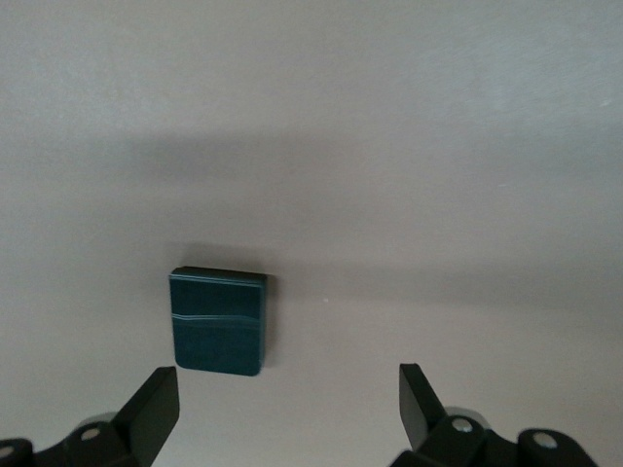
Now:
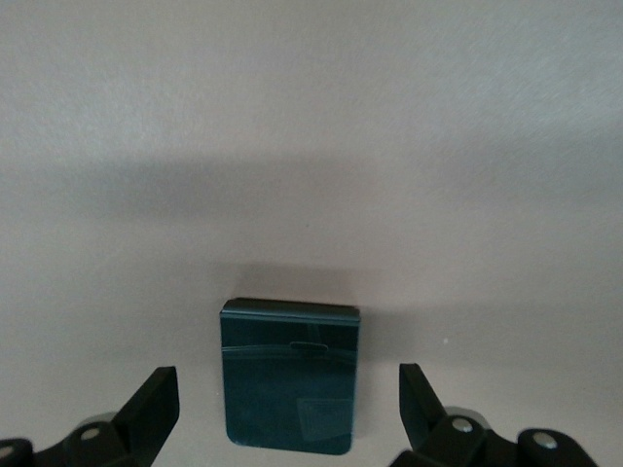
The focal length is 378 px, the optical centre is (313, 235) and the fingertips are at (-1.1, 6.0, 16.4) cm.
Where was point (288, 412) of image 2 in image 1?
[217, 345]
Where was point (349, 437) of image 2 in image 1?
[258, 363]
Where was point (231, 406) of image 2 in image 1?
[178, 342]
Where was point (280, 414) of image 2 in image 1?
[212, 347]
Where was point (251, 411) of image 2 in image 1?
[193, 345]
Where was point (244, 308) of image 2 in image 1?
[189, 273]
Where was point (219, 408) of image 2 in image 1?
[170, 344]
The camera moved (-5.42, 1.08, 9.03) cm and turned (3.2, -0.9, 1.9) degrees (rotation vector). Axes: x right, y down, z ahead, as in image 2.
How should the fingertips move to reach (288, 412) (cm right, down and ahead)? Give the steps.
Same point in image 1: (217, 345)
Lens distortion: small
Without the rotation = (217, 345) rotated by (-3.2, 0.9, -1.9) degrees = (226, 371)
Parallax in x = 226 - 288 = -62 px
Pixels from centre = 226 - 313 = -87 px
Depth = (focal length × move right - pixels from centre × move ahead) / parallax = (378 × (-5.42) - (-87) × 9.03) / (-62) = (-2048.76 - (-785.61)) / (-62) = -1263.15 / (-62) = 20.4 cm
Right of the camera = (x - centre x) × depth / focal length = (288 - 313) × 20.4 / 378 = -1.3 cm
Down from the camera = (y - centre y) × depth / focal length = (412 - 235) × 20.4 / 378 = 9.6 cm
From the fingertips = (right, down, depth) - fingertips = (-1.3, 9.6, 20.4) - (-1.1, 6.0, 16.4) = (-0.2, 3.6, 4.0) cm
Would closing now pinch that exact spot? no
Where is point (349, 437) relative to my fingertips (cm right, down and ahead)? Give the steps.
Same point in image 1: (258, 363)
Lens distortion: small
Without the rotation = (258, 363) rotated by (-3.2, 0.9, -1.9) degrees = (268, 388)
Parallax in x = 268 - 349 = -81 px
Pixels from centre = 268 - 313 = -45 px
Depth = (focal length × move right - pixels from centre × move ahead) / parallax = (378 × (-5.42) - (-45) × 9.03) / (-81) = (-2048.76 - (-406.35)) / (-81) = -1642.41 / (-81) = 20.3 cm
Right of the camera = (x - centre x) × depth / focal length = (349 - 313) × 20.3 / 378 = 1.9 cm
Down from the camera = (y - centre y) × depth / focal length = (437 - 235) × 20.3 / 378 = 10.8 cm
From the fingertips = (right, down, depth) - fingertips = (1.9, 10.8, 20.3) - (-1.1, 6.0, 16.4) = (3.0, 4.8, 3.9) cm
Would closing now pinch that exact spot? no
